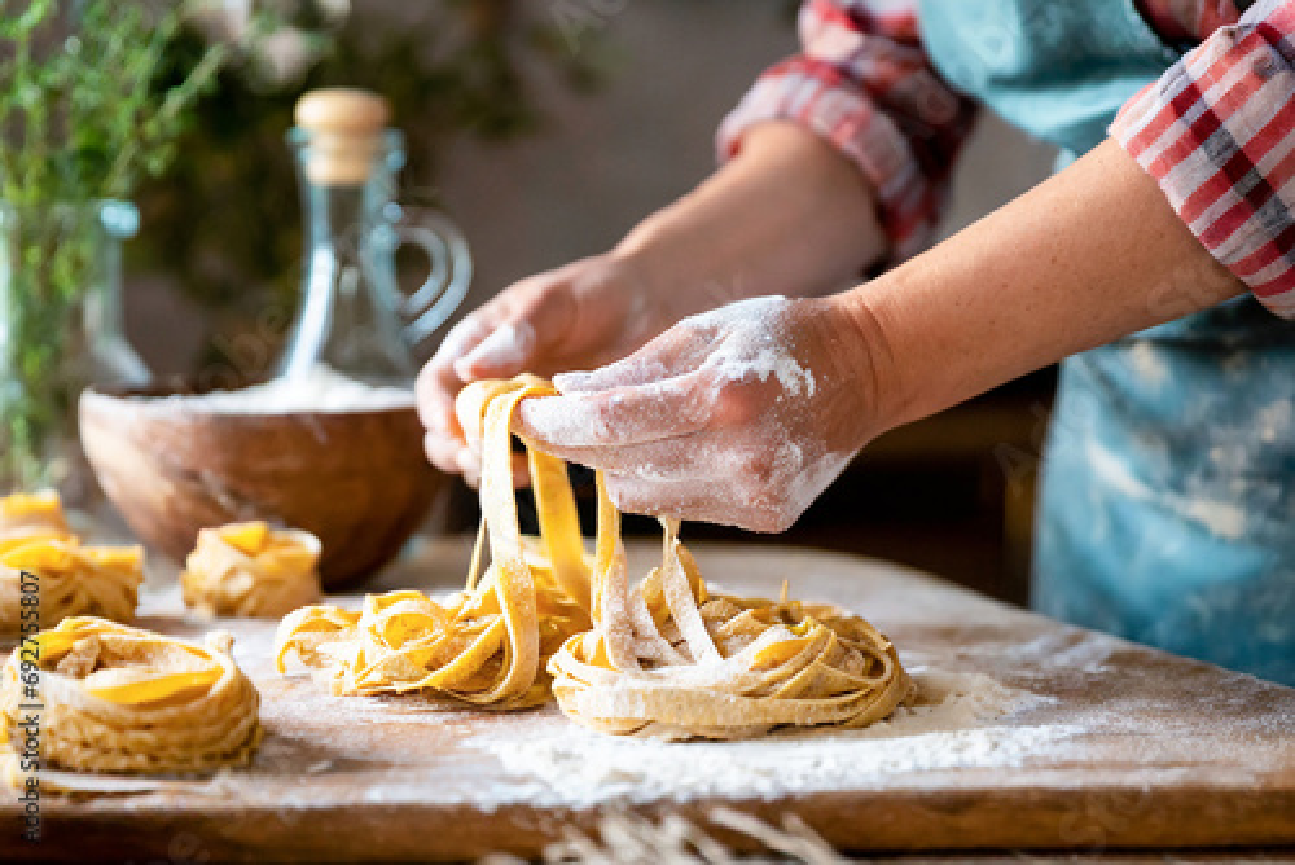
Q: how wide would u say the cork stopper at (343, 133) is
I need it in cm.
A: 4.6cm
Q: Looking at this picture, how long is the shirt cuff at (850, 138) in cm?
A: 11.2cm
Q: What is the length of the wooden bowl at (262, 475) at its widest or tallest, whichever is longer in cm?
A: 16.4cm
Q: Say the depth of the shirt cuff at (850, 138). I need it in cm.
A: 103.2cm
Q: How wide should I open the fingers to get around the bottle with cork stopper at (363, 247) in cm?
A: 8.1cm
